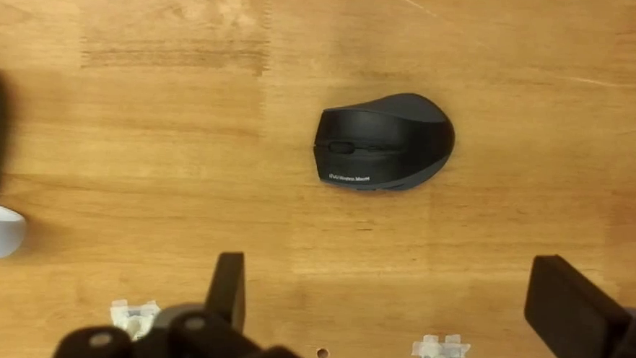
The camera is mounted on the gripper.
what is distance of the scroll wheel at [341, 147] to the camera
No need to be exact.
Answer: About 38 cm.
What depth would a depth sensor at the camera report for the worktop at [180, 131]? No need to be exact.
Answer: About 40 cm.
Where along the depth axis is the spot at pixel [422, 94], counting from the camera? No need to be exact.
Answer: About 41 cm.
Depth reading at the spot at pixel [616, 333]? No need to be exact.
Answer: About 12 cm.
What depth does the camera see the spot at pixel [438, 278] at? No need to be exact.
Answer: About 43 cm.
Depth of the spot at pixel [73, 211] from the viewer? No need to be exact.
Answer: About 40 cm.
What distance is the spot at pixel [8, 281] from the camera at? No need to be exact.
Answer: About 40 cm.
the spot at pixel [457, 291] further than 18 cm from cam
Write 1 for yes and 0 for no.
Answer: 1
